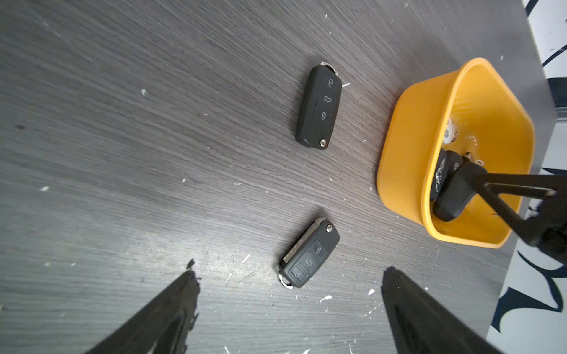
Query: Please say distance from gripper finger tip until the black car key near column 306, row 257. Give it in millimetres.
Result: 88
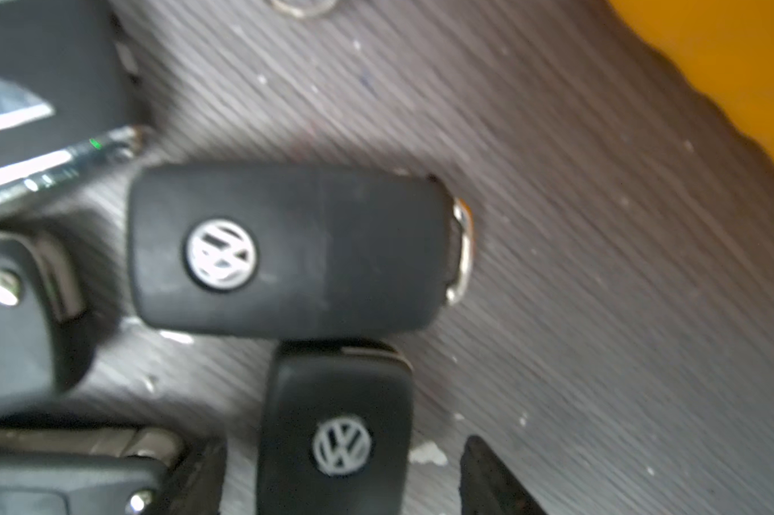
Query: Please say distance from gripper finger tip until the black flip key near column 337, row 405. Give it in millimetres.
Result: 30
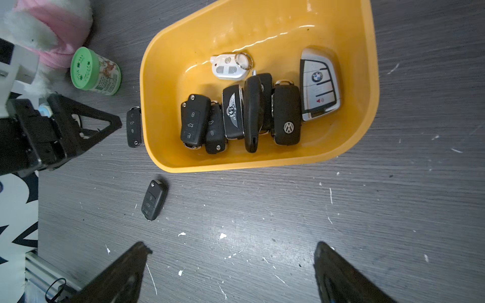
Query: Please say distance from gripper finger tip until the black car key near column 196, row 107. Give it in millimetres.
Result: 176
